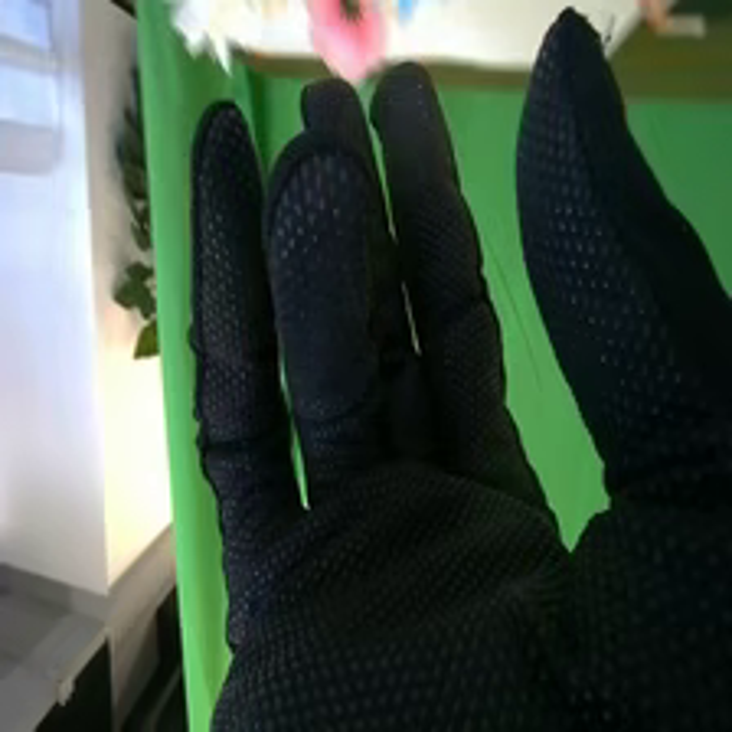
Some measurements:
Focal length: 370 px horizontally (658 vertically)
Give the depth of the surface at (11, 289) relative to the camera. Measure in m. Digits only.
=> 2.579
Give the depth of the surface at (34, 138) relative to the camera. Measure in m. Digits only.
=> 2.306
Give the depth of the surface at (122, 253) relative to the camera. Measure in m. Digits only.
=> 2.766
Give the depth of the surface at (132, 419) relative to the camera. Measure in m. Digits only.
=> 2.945
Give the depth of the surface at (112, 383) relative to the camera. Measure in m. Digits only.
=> 2.758
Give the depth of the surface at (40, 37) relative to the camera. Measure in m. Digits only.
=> 2.233
